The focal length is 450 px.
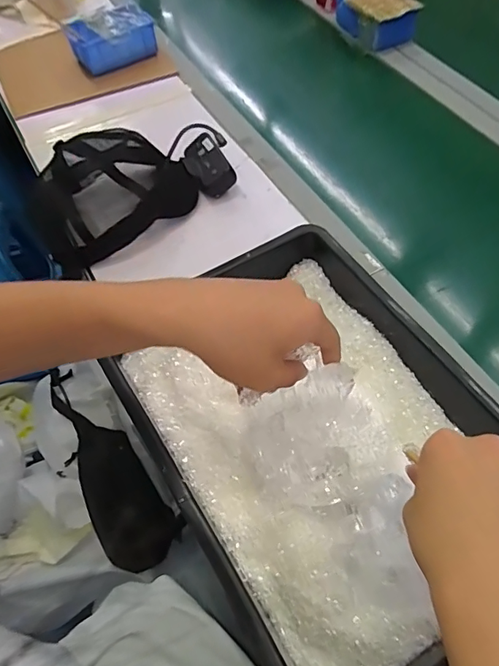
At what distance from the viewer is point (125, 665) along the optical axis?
39.5 cm

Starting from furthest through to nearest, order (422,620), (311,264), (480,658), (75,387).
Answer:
(75,387), (311,264), (422,620), (480,658)

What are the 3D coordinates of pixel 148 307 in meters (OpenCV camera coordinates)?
(-0.061, -0.013, 0.291)

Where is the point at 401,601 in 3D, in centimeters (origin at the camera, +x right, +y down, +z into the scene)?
(12.6, 22.2, 33.5)

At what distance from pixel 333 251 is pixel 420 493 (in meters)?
0.317

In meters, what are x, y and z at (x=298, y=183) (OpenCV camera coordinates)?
(0.082, -0.229, 0.760)

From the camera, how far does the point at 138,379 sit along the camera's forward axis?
48.0 cm

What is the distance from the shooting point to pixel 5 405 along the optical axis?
1.331m

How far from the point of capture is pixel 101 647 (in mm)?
407

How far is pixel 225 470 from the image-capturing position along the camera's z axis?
1.340 feet

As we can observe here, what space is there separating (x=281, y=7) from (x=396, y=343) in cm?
111.4

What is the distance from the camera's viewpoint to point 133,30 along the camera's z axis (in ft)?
3.034

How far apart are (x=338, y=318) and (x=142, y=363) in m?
0.214

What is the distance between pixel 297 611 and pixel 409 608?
9.2 cm

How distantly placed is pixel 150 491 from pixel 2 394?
771mm

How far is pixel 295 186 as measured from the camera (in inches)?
29.81

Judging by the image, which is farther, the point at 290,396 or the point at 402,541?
the point at 290,396

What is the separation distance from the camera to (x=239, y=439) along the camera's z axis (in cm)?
42.4

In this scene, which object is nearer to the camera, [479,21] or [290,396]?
[290,396]

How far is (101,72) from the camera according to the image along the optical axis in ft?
3.133

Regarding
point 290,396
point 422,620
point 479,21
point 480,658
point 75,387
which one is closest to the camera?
point 480,658

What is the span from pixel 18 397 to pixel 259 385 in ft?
4.029

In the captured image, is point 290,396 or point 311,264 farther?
point 311,264
